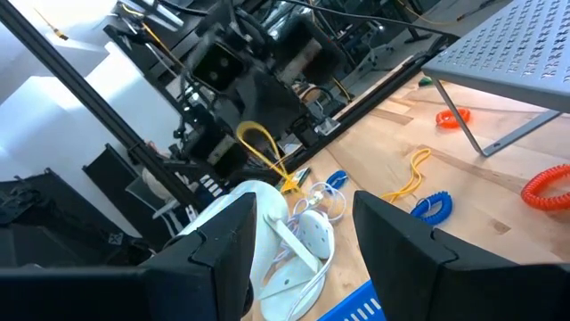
how far away is the blue tray at 359,308 from the camera in this shot
(Unit: centimetres)

24.7 centimeters or so.

Operator question: how far should I jog the arm left/right and up/down to center on the blue tray at 359,308? (Unit: centimetres)

5.3 centimeters right and 14.9 centimeters down, roughly.

